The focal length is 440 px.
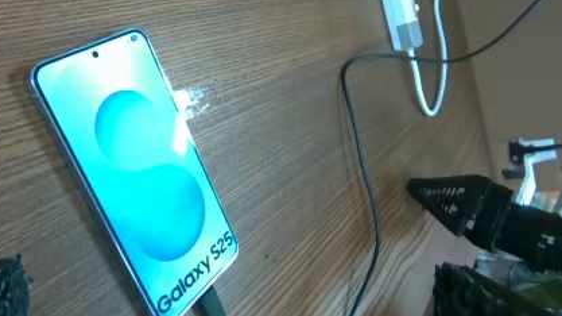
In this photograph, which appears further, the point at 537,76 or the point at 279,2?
the point at 537,76

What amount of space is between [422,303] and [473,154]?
0.352 m

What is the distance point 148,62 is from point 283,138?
13.6cm

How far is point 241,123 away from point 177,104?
0.058 m

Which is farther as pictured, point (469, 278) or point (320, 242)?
point (320, 242)

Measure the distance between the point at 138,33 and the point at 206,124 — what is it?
0.072 meters

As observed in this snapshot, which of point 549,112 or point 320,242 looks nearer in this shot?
point 320,242

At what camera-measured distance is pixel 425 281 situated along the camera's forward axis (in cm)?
54.2

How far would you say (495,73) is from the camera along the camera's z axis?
0.848 metres

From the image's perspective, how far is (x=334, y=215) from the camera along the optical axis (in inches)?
15.30

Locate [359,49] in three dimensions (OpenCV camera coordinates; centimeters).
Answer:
(8.1, -11.5, 46.3)

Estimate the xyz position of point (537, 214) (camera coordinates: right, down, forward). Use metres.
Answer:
(0.243, 0.052, 0.444)

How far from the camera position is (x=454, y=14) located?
0.798 meters

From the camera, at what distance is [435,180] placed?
49.8cm

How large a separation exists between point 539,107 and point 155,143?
0.815 m

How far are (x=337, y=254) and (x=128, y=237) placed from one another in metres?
0.217

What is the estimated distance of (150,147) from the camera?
224mm

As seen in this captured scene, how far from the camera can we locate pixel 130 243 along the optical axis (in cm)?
21.0

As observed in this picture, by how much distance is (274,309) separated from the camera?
309 mm

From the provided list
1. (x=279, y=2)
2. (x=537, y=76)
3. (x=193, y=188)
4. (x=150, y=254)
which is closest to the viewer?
(x=150, y=254)

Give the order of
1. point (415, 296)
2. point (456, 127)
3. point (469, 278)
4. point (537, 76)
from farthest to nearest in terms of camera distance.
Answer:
point (537, 76)
point (456, 127)
point (415, 296)
point (469, 278)

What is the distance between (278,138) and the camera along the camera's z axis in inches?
13.02

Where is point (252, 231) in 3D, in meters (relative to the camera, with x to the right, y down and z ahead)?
(-0.020, 0.049, 0.297)
